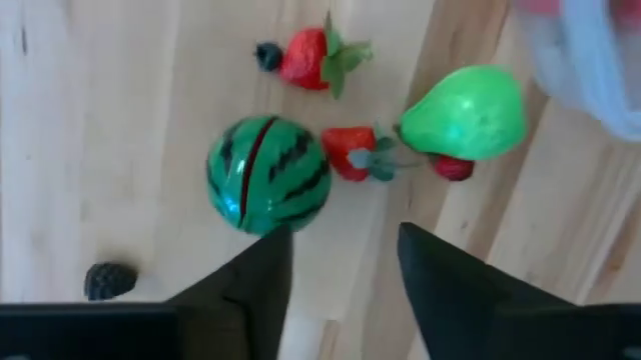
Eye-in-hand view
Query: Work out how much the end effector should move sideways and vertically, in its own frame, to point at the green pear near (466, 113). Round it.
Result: 6 cm right, 3 cm up
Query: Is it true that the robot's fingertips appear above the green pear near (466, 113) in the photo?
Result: nope
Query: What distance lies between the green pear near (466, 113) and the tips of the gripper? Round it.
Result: 9 cm
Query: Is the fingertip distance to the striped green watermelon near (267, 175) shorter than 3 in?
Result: yep
